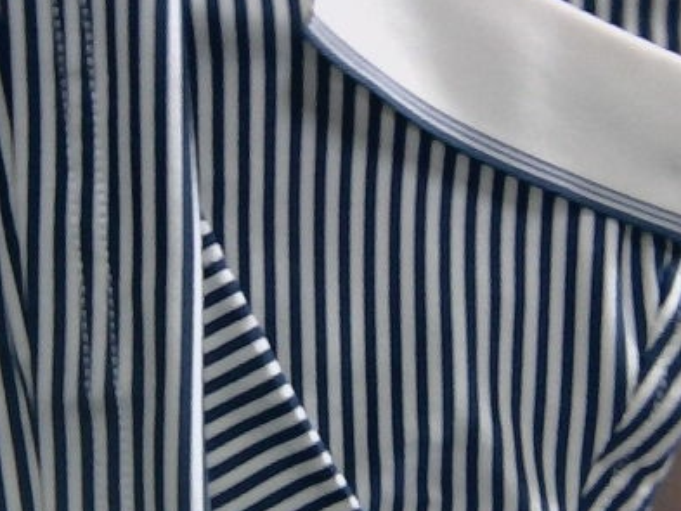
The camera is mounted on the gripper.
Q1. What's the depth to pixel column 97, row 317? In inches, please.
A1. Estimated at 7.1 inches.

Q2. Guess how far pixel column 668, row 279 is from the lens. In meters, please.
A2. That's 0.201 meters.

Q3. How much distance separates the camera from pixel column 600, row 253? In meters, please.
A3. 0.197 meters, roughly.

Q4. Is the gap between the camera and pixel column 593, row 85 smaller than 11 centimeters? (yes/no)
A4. no

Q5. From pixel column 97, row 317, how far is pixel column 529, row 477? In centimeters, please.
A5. Approximately 11.0 centimeters.

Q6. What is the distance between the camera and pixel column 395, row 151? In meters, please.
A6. 0.192 meters, roughly.

